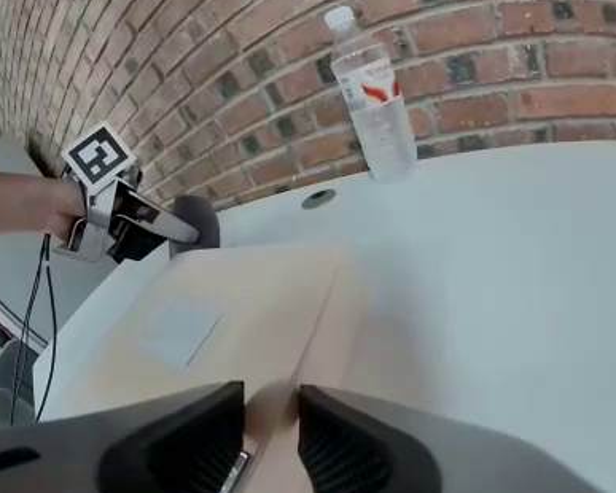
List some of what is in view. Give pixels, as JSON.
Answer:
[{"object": "clear water bottle", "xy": [376, 99]}]

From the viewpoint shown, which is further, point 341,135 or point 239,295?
point 341,135

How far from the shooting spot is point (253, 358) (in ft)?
0.384

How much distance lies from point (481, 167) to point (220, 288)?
0.339 meters

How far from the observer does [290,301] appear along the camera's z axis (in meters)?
0.136

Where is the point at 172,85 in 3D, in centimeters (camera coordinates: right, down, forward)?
(-26.3, -34.0, 39.8)

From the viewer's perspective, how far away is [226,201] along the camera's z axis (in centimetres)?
57.3

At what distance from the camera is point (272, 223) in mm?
391

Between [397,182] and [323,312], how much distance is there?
0.872ft

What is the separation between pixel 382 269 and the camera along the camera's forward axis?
8.64 inches

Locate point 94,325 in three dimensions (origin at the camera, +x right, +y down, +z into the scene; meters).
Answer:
(-0.480, 0.174, 0.399)

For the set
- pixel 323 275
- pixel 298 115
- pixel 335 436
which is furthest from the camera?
pixel 298 115

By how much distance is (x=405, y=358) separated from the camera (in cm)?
14.9

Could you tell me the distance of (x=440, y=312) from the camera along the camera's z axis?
0.164 m

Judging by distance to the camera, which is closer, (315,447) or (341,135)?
(315,447)

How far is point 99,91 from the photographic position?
0.431 m

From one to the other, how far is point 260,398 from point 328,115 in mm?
407

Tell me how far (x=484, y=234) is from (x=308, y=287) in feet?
0.574
